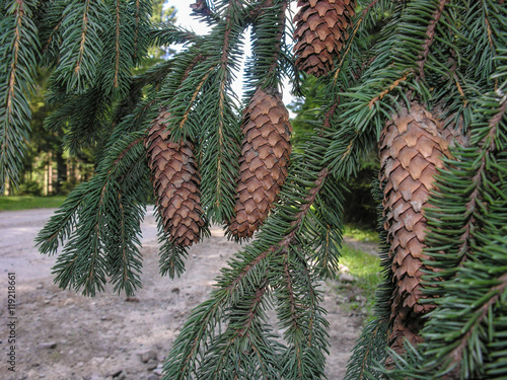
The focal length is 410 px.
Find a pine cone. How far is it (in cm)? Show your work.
Position in the image: (406, 210)
Edge pixels: (400, 352), (412, 104)
Size in the image = sqrt((412 - 400)^2 + (352 - 104)^2) = 248 px
Real size ≈ 14.5 cm
Depth = focal length * real size / size in the image = 410 * 14.5 / 248 = 24.0 cm
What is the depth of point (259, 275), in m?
0.264
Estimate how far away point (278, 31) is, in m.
0.284
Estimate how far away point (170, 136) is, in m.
0.281
